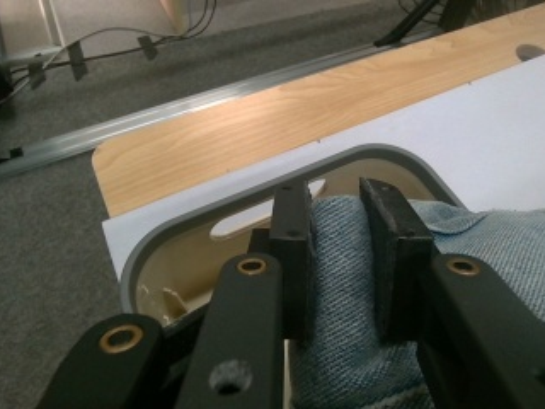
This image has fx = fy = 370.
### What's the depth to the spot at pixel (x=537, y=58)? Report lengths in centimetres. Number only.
43.1

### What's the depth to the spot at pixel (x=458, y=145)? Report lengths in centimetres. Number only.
35.7

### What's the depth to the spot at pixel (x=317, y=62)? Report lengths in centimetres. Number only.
145.9

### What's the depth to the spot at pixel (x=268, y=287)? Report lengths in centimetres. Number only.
6.8

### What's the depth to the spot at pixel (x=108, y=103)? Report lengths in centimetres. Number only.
133.1

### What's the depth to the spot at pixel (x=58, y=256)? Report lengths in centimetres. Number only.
103.9

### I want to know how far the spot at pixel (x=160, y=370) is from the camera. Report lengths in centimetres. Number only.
6.1

